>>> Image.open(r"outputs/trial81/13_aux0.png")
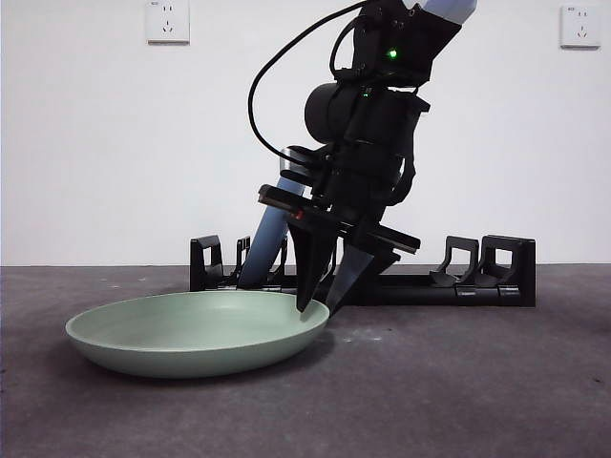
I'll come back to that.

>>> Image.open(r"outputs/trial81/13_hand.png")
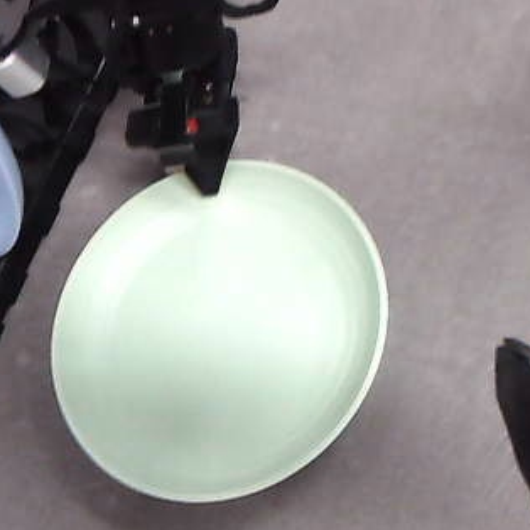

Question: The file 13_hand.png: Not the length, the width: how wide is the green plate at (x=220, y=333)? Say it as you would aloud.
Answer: eight inches

